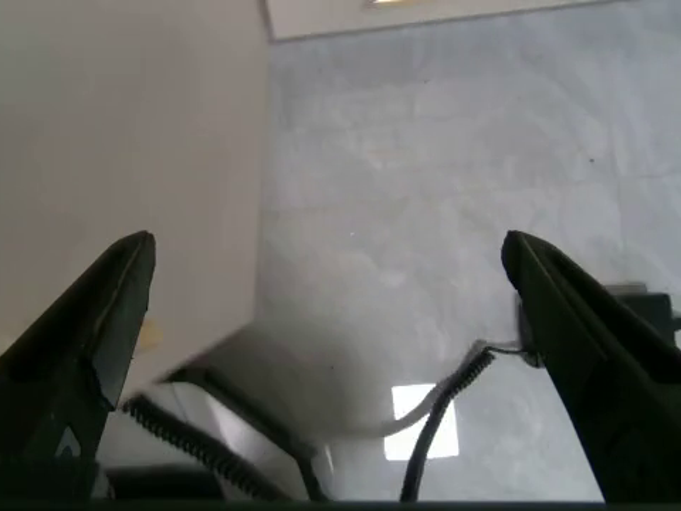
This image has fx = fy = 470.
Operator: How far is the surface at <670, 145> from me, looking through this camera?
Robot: about 0.761 metres
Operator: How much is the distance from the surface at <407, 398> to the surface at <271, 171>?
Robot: about 0.415 metres
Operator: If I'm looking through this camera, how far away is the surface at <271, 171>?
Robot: about 0.739 metres
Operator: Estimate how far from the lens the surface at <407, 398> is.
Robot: about 0.723 metres
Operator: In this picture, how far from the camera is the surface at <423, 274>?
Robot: about 0.736 metres
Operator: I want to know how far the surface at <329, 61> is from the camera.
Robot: about 0.741 metres
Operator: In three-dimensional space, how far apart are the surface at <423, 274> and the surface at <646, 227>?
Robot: about 0.347 metres
